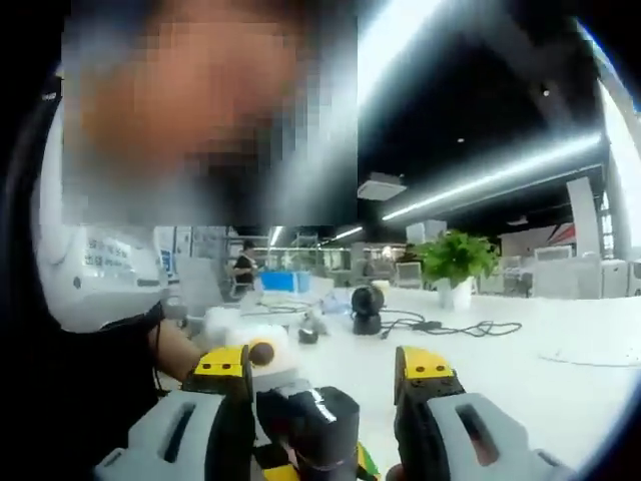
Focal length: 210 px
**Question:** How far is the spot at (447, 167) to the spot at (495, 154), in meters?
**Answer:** My estimate is 1.014 m.

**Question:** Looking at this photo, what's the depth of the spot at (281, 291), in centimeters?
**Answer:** Close to 143.0 cm.

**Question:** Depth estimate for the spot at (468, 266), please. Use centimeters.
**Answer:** It's 67.8 cm away.

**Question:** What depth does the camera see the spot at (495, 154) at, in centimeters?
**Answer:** Approximately 253.1 cm.

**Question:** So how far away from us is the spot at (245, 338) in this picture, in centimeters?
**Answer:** Approximately 15.7 cm.

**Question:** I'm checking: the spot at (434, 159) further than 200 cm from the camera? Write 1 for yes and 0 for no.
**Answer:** 1

